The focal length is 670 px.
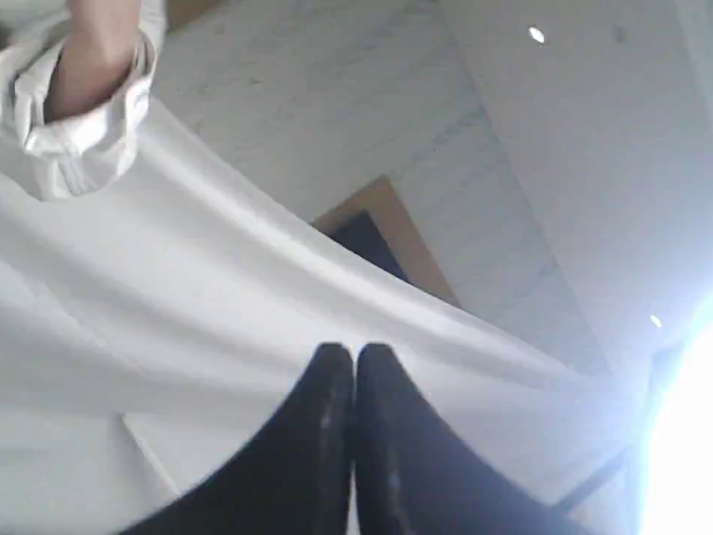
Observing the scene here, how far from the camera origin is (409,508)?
0.218 ft

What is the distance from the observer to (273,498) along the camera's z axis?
0.068 meters

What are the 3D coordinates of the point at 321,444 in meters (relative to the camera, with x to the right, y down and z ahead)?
(-0.004, 0.021, 0.082)

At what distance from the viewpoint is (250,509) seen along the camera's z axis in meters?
0.066

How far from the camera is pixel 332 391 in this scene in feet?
0.318

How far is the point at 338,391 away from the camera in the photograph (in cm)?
9.8

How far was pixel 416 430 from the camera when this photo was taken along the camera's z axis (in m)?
0.085

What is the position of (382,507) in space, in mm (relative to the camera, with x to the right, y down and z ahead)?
(3, 25, 71)

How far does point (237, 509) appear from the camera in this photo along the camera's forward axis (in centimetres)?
6.6

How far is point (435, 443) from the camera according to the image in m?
0.082

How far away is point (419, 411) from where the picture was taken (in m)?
0.091
